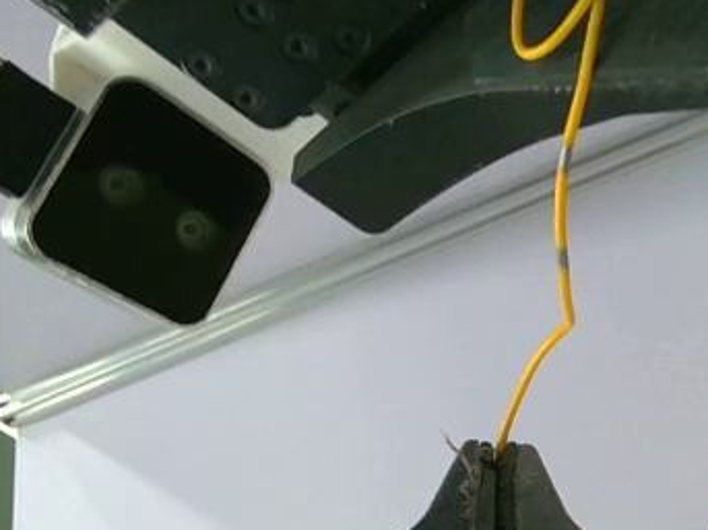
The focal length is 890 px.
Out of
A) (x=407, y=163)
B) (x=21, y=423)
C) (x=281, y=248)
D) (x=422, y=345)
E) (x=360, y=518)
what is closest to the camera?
(x=407, y=163)

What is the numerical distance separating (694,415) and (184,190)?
0.67 metres

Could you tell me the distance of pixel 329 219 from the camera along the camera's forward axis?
97.2 cm

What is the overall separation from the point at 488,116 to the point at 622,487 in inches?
26.77

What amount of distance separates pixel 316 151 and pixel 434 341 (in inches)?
30.07

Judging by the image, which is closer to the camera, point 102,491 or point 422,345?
point 422,345

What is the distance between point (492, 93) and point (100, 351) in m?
0.99

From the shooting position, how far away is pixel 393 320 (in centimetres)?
96.4

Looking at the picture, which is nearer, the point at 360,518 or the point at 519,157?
the point at 360,518

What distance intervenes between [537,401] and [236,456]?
32.5 cm

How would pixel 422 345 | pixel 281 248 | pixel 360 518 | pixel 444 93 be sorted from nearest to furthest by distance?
1. pixel 444 93
2. pixel 360 518
3. pixel 422 345
4. pixel 281 248

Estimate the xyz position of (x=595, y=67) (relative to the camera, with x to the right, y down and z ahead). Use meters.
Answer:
(0.031, -0.026, 0.114)

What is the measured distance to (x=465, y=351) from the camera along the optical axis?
0.91m

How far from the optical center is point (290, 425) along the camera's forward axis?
37.06 inches

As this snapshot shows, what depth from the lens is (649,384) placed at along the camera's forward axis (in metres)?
0.80

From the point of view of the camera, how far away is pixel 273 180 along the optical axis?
0.21 meters

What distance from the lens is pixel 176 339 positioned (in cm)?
104.7

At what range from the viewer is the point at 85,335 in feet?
3.42

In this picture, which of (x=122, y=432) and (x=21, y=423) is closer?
(x=122, y=432)

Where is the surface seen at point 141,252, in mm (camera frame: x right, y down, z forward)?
(-43, -2, 196)

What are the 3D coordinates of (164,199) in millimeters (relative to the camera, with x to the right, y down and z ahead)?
(-39, -13, 199)

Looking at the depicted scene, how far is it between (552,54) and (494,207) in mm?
859

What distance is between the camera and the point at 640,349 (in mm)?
823
